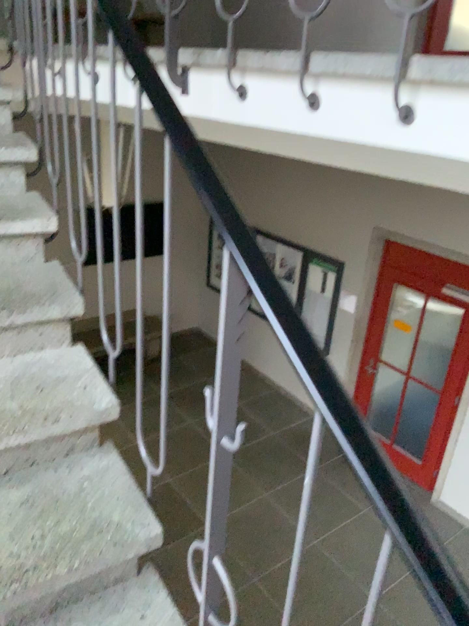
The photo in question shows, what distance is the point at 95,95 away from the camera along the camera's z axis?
1.83m

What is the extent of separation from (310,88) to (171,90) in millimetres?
598

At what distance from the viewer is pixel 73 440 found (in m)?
1.38

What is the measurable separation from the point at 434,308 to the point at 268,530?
2.52 metres

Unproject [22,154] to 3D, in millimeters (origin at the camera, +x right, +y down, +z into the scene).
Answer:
(-726, -522, 1788)

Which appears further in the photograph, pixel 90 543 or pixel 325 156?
pixel 325 156

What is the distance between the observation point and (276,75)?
4.90ft

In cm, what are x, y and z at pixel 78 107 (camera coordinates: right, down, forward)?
(-48, -62, 162)

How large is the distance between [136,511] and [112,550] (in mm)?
106

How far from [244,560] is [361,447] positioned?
407 centimetres

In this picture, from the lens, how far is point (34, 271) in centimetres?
163

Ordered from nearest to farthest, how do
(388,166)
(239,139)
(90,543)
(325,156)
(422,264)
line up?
(90,543)
(388,166)
(325,156)
(239,139)
(422,264)

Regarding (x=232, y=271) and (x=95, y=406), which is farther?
(x=95, y=406)

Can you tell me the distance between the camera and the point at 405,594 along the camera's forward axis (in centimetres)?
386

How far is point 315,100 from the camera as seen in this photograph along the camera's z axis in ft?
4.67

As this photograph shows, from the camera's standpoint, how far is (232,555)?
429cm

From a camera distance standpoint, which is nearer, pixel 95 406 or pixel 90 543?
pixel 90 543

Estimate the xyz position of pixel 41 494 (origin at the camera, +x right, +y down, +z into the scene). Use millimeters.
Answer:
(-463, 452, 1255)

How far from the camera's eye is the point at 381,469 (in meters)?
0.62

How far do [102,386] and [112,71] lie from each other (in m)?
1.18

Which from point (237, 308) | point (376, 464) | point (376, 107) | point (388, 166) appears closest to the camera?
point (376, 464)

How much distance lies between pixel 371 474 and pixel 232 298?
323 mm

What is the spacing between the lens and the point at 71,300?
153 centimetres
